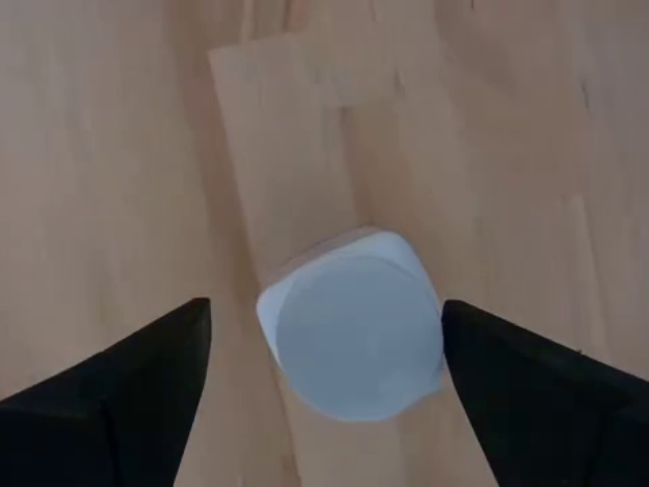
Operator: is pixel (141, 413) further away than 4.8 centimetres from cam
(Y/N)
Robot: Y
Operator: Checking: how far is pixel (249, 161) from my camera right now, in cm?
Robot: 18.2 centimetres
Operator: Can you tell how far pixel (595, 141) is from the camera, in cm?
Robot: 18.6 centimetres
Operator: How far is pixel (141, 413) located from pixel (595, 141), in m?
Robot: 0.196 metres
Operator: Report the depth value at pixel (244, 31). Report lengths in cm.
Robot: 17.8 centimetres
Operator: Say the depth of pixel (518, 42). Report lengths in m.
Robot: 0.182 metres
